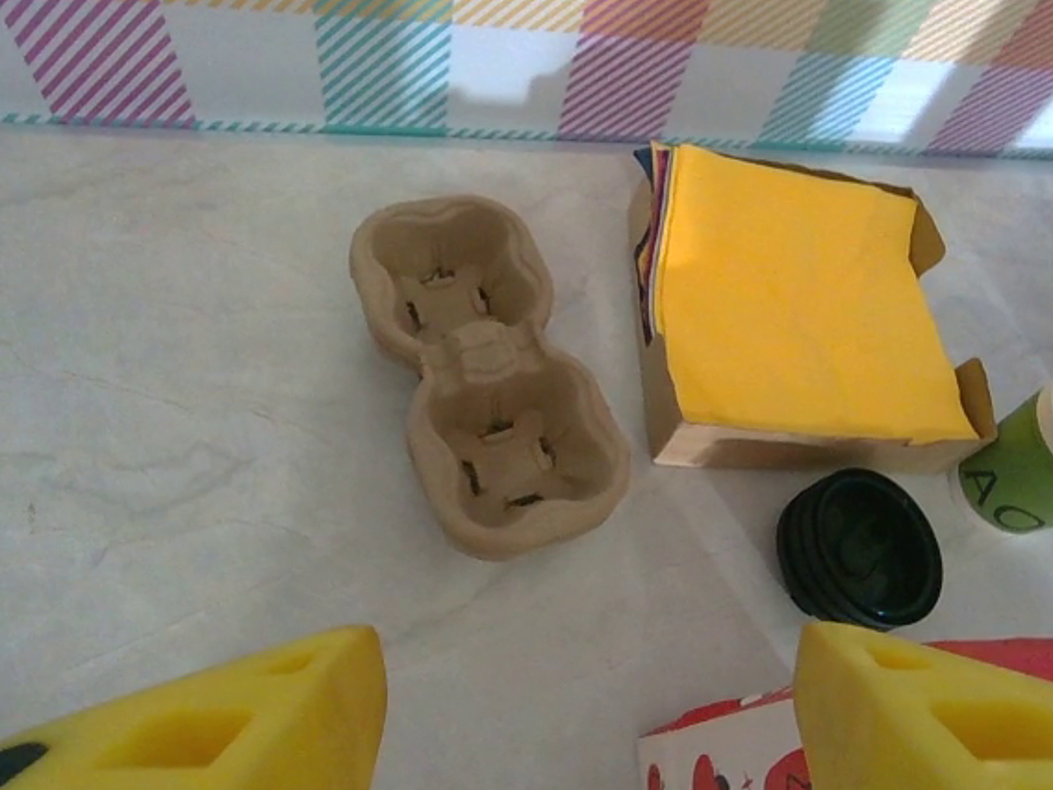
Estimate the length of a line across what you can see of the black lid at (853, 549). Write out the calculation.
True span ~ 9.6 cm
Edge pixels: (777, 549), (938, 549)
Apparent span = 938 - 777 = 161 px
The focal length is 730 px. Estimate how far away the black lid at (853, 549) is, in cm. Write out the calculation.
Depth = focal length * true span / apparent span = 730 * 9.6 / 161 = 43.5 cm
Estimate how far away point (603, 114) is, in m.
0.572
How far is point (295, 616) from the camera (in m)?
0.367
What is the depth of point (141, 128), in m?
0.504
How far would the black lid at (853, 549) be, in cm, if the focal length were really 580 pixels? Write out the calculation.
Depth = focal length * true span / apparent span = 580 * 9.6 / 161 = 34.6 cm
